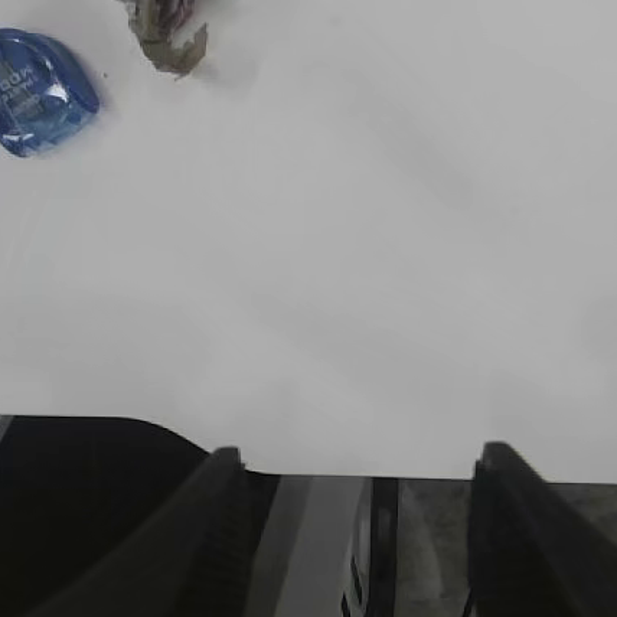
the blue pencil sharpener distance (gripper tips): 8 in
